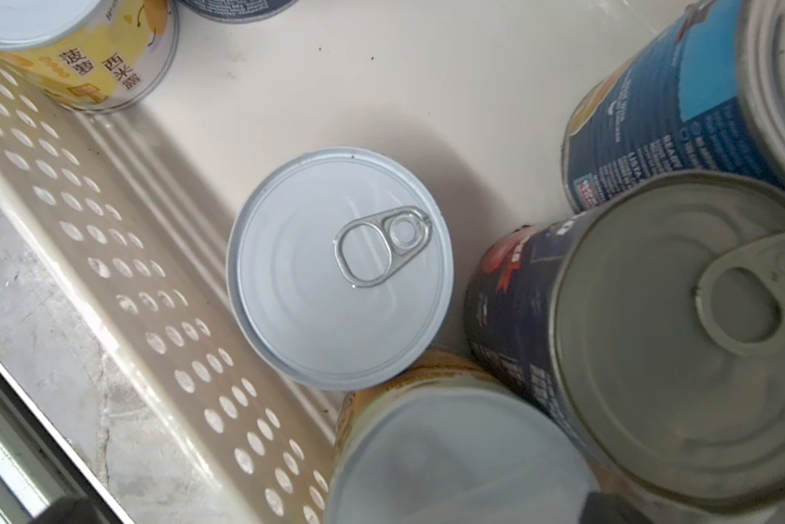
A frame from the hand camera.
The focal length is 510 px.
With the gripper as reference, the pale-lidded can seen at (x=664, y=316) sits to the right.
The pale-lidded can seen at (x=664, y=316) is at a depth of 4.8 inches.
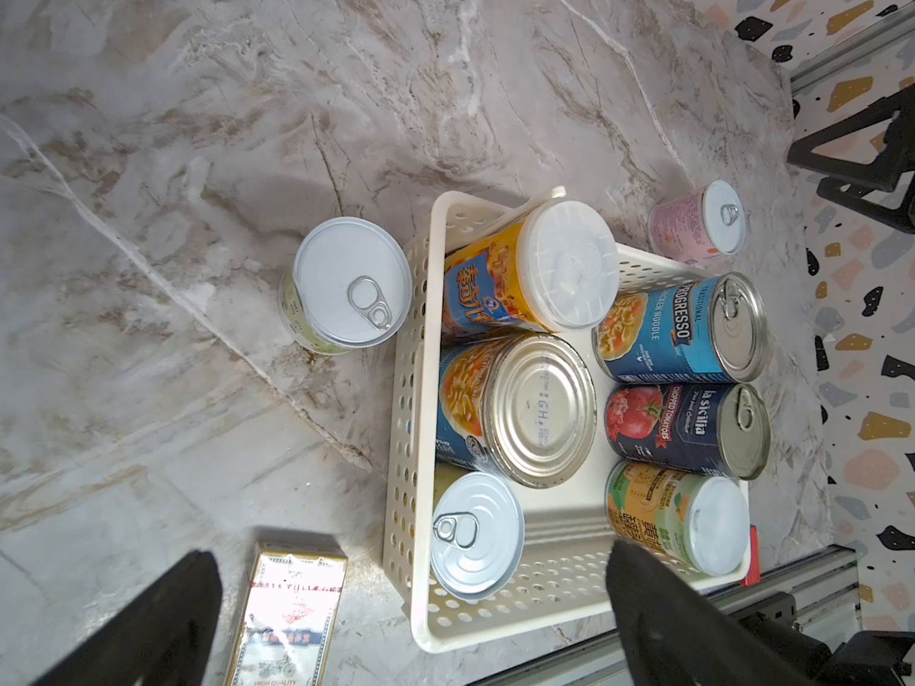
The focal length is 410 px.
With the gripper as reference, the tomato tin seen at (x=700, y=428) sits to the right.
The tomato tin seen at (x=700, y=428) is at a depth of 12.9 inches.
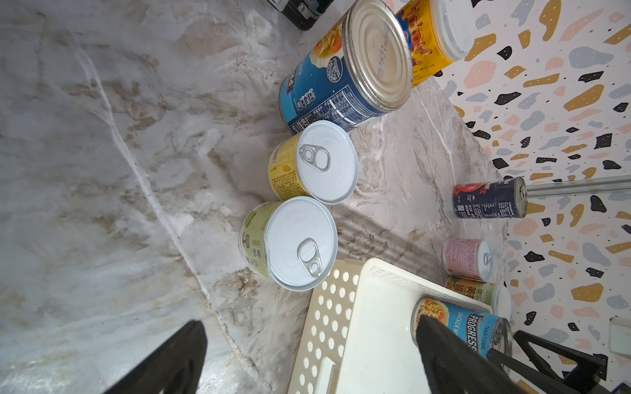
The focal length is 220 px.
With the gripper as reference, the yellow can seen at (x=437, y=22) sits to the right.
The pink can seen at (x=467, y=255) is at a depth of 16.3 inches.
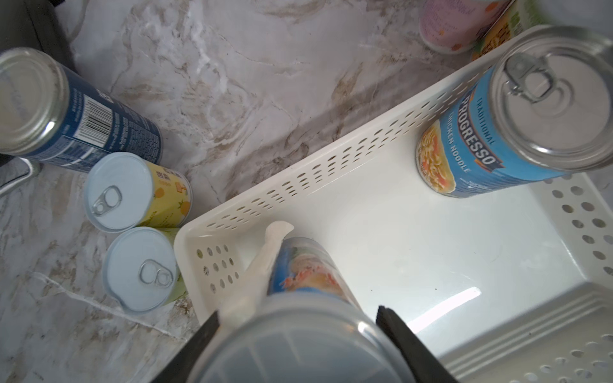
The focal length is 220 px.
With the gripper as reference, the pink can sits to the right.
The pink can is at a depth of 8.5 inches.
